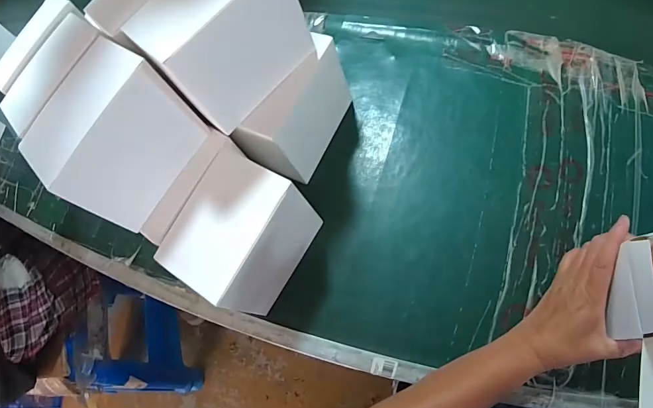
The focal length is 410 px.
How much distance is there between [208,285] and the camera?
0.312 meters

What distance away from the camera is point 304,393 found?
1.137 metres

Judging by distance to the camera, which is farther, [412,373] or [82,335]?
[82,335]

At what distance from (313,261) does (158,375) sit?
90.1cm

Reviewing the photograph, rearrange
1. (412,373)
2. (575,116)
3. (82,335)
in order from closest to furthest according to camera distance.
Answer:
(412,373)
(575,116)
(82,335)

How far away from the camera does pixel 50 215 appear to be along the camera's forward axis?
0.539 meters

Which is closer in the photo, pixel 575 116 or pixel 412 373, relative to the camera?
pixel 412 373

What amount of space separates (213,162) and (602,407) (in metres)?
0.451

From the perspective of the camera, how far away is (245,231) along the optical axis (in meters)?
0.322

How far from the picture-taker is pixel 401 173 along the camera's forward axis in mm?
423

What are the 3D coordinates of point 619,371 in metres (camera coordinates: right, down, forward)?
(0.300, 0.174, 0.311)

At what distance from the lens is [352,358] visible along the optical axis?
15.02 inches

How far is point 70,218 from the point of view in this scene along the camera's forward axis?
52.8cm

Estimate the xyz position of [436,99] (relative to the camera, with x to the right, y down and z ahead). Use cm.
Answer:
(12.7, -12.0, 44.5)

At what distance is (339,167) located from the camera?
450 millimetres

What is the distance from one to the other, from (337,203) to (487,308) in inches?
7.54

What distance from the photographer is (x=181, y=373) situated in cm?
112.6

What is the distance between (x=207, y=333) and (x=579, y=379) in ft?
3.787

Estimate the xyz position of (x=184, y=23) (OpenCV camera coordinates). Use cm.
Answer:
(-10.1, -12.8, 25.7)

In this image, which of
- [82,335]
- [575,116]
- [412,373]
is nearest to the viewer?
[412,373]

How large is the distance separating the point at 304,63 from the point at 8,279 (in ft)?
2.345

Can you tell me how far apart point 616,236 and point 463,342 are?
0.581ft
